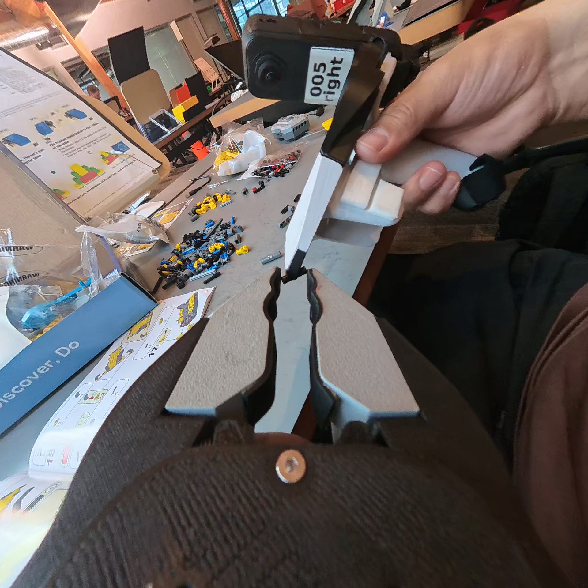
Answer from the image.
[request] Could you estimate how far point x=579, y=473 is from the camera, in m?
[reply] 0.121 metres
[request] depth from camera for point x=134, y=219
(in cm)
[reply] 42.8 centimetres
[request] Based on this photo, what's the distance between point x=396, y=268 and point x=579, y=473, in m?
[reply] 0.239 metres
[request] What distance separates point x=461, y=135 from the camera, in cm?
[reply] 16.2 centimetres
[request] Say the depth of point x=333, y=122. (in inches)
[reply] 5.1 inches
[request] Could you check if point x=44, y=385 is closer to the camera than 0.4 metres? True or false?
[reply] true
